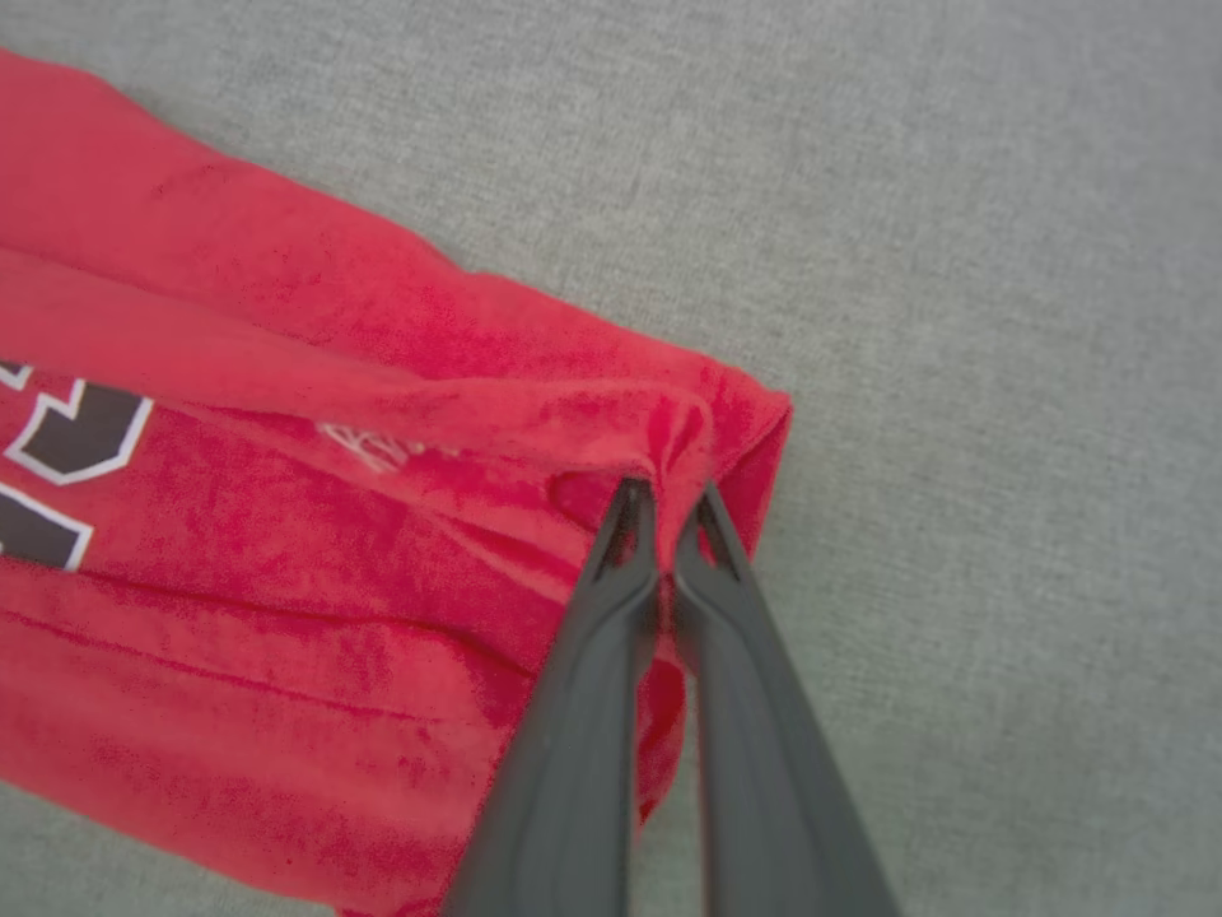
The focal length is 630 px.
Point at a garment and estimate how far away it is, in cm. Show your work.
Location: (278, 434)
Endpoints: (72, 806), (330, 199)
Apparent size = sqrt((330 - 72)^2 + (806 - 199)^2) = 660 px
Actual size ≈ 15.4 cm
Depth = focal length * actual size / apparent size = 630 * 15.4 / 660 = 14.7 cm
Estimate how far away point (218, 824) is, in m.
0.14
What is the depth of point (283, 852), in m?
0.14
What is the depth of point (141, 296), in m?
0.14
